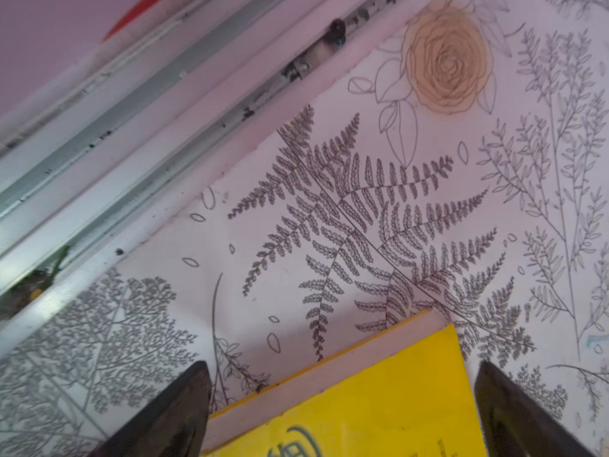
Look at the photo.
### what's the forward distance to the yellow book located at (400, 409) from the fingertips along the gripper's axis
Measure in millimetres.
12 millimetres.

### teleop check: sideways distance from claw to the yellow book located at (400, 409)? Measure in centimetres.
Right 2.5 centimetres.

